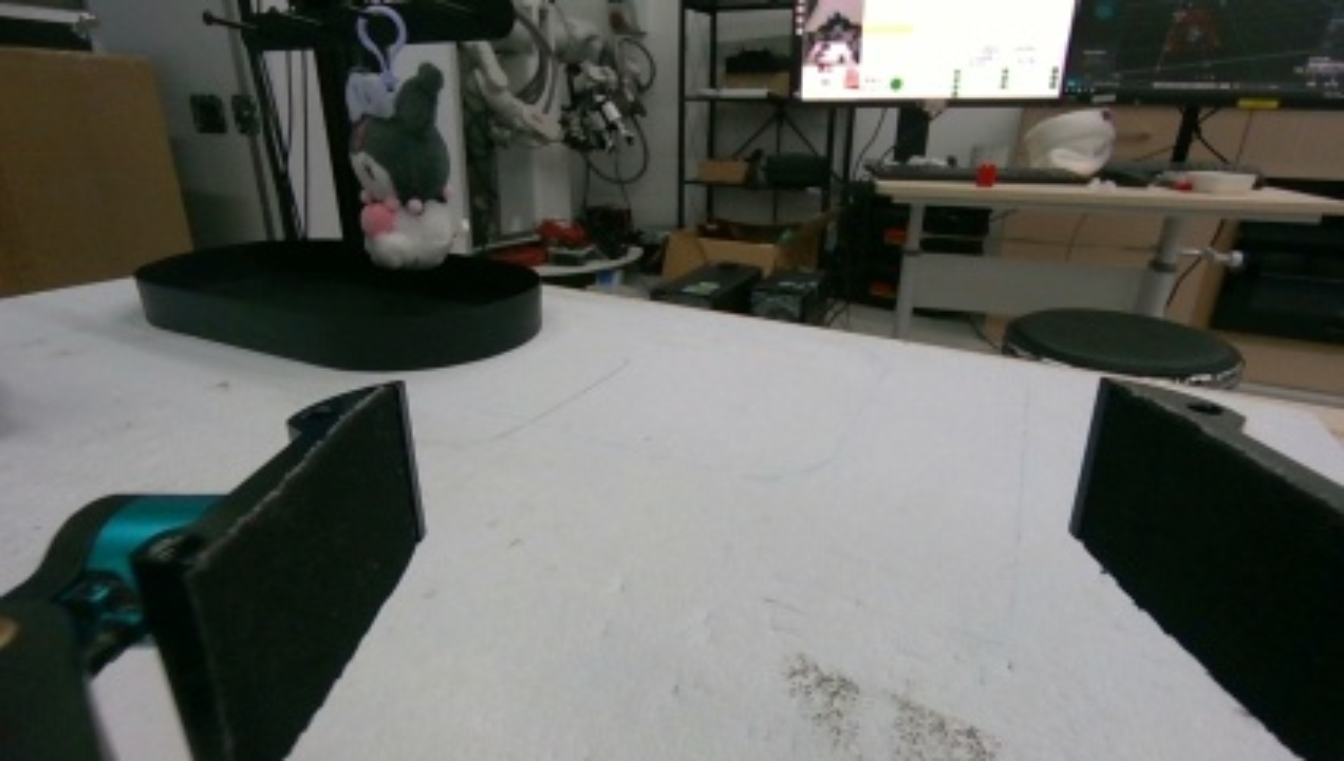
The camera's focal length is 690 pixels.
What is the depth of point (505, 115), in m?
2.751
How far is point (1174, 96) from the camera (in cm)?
146.3
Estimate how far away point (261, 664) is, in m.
0.056
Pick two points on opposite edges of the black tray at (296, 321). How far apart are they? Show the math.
Physical size ≈ 25.3 cm
Edge pixels: (144, 305), (540, 305)
Apparent size = 540 − 144 = 396 px
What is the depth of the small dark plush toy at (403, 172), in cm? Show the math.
Physical size ≈ 10.3 cm
Edge pixels: (393, 94), (415, 264)
Apparent size = √((415 − 393)² + (264 − 94)²) = 171 px
Depth = focal length × physical size ÷ apparent size = 690 × 10.3 ÷ 171 = 41.6 cm
